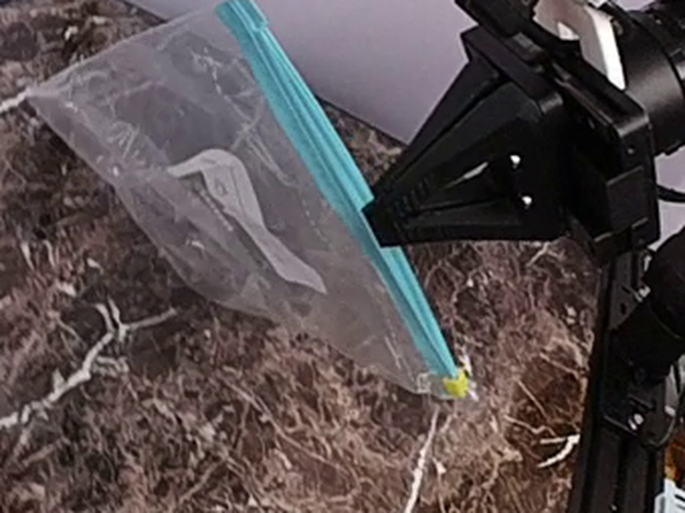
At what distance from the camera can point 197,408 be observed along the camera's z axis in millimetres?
416

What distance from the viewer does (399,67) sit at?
2.505 feet

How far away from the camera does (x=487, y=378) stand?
20.75 inches

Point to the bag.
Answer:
(201, 170)

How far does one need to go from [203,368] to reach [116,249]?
0.377 feet

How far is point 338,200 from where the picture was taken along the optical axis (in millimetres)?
264

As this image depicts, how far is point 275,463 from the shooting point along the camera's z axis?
0.409 meters

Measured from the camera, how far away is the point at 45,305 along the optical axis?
0.424 meters

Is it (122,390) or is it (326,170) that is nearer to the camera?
(326,170)

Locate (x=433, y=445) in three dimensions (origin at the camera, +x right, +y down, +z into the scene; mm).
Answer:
(63, 129, 462)

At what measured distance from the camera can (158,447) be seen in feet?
1.268

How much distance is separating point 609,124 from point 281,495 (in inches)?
11.20

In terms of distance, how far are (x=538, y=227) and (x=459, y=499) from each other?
24.3cm

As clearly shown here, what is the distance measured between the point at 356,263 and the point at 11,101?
42.4cm

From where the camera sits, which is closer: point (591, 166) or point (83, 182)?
point (591, 166)

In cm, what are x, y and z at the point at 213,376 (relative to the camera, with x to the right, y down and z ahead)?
(-8.3, 7.8, 43.7)

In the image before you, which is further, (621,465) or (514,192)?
(621,465)

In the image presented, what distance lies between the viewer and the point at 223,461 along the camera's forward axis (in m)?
0.395
